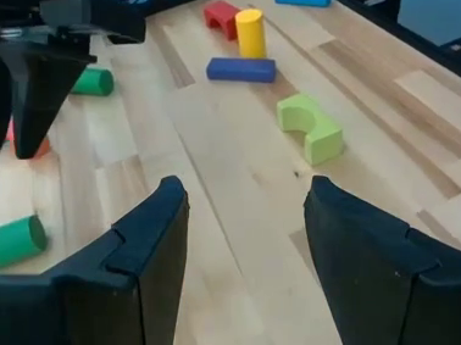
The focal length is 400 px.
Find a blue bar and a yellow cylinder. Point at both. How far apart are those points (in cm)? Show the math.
Blue bar: at (240, 70), depth ~ 43.6 cm
Yellow cylinder: at (249, 32), depth ~ 43.8 cm
Gap across the image ~ 4.3 cm
Depth gap = 43.8 - 43.6 = 0.2 cm
Total distance = sqrt(gap across the image**2 + depth gap**2) = sqrt(4.3**2 + 0.2**2) = 4.3 cm
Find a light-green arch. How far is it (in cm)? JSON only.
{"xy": [310, 128], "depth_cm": 35.2}
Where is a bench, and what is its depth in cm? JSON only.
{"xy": [449, 138], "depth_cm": 32.9}
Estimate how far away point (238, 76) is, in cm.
44.1
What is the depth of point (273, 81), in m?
0.43
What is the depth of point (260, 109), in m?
0.40
